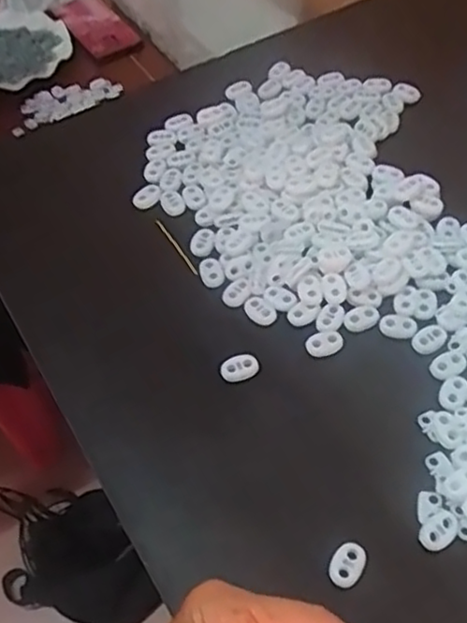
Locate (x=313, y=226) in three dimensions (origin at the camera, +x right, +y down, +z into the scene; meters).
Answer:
(0.054, -0.056, 0.457)

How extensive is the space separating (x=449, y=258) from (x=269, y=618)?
0.270 m

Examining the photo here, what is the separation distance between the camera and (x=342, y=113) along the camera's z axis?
53.9 cm

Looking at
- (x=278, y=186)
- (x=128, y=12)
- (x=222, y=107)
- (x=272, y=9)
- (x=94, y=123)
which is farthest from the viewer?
(x=128, y=12)

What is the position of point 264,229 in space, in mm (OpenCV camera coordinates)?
(21, -55, 460)

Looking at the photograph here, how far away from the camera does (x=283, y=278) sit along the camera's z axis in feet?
1.430

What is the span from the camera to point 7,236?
2.508 feet

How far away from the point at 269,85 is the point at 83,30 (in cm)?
63.8

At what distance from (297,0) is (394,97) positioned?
0.483 m

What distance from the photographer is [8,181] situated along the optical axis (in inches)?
28.14

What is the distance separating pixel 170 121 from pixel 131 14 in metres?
0.628

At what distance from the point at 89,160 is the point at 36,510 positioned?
0.669 m

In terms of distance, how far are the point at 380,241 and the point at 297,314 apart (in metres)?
0.077

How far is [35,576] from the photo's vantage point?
1072 mm

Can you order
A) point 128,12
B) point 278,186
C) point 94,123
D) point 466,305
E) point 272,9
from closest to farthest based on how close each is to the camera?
point 466,305, point 278,186, point 94,123, point 272,9, point 128,12

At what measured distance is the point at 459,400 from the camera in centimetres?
37.8

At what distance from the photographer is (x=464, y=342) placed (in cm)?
40.3

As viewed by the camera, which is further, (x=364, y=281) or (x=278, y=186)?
(x=278, y=186)

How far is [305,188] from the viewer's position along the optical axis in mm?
477

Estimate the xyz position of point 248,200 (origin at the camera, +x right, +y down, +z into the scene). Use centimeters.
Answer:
(1.1, -7.7, 47.9)

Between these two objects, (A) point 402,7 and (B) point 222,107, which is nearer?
(B) point 222,107

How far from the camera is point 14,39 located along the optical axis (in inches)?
41.84

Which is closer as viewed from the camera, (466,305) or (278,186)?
(466,305)
